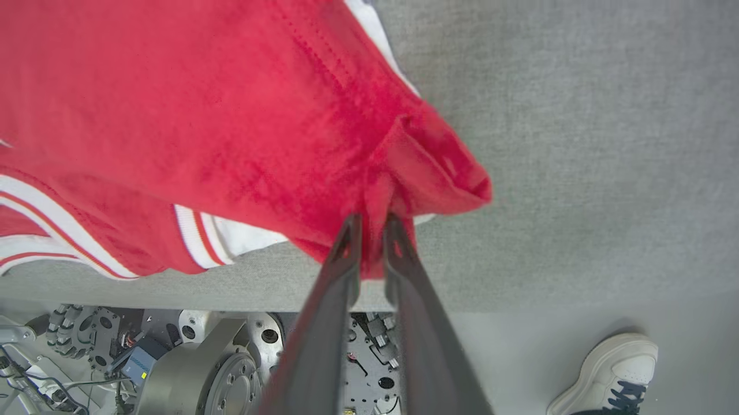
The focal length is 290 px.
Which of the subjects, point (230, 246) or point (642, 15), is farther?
point (230, 246)

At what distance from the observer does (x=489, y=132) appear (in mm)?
120

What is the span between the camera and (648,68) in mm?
106

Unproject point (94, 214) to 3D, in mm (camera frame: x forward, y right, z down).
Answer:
(141, -142, 5)

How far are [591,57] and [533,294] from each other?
11.7cm

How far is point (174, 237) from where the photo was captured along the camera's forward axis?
142mm

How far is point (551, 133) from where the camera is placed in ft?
0.386

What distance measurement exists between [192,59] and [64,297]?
0.709 ft

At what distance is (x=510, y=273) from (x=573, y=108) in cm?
8.4

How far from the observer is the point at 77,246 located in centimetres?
14.9

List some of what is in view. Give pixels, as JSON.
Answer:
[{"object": "shoe", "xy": [606, 369]}]

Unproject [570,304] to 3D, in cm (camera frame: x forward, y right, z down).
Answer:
(15.4, 11.3, 5.6)

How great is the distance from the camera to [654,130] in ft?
0.373

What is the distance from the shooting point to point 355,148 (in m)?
0.114

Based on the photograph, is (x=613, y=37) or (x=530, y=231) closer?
(x=613, y=37)

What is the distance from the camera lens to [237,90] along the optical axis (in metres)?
0.117

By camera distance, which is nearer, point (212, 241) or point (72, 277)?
point (212, 241)

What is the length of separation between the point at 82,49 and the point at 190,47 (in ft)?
0.150
